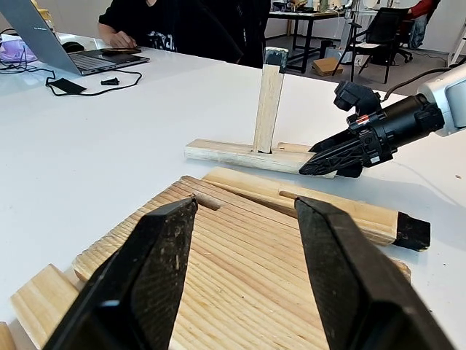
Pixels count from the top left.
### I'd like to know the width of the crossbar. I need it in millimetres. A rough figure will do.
25 mm

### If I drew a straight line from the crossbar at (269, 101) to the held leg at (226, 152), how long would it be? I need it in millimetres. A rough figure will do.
91 mm

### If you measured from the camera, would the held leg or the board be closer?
the board

